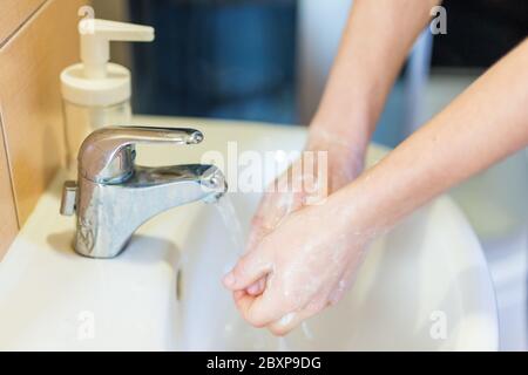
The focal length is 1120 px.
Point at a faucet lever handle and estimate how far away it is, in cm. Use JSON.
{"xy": [121, 150], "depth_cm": 100.8}
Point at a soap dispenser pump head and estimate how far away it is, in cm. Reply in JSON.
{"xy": [102, 42], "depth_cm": 108.7}
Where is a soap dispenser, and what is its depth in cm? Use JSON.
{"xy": [97, 82], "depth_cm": 109.6}
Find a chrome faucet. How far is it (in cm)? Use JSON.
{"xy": [130, 186], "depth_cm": 103.0}
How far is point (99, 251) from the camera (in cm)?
106.1
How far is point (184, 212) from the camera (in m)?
1.149
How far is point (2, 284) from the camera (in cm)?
101.7
